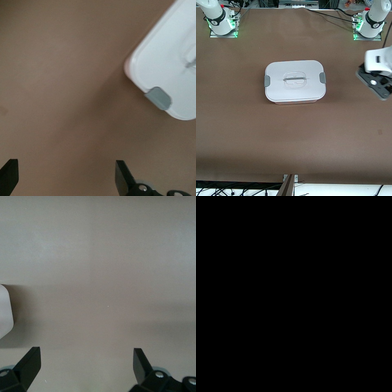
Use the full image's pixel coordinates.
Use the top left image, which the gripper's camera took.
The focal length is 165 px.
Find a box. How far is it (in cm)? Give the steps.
Pixel: (178, 61)
Edges: (168, 9), (168, 114)
Size in the image = 114 − 9 = 105 px
Actual size ≈ 23.6 cm
Depth = focal length × actual size ÷ size in the image = 165 × 23.6 ÷ 105 = 37.1 cm
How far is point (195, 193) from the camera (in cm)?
63.0
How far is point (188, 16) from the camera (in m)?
0.353
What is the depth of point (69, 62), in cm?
50.8
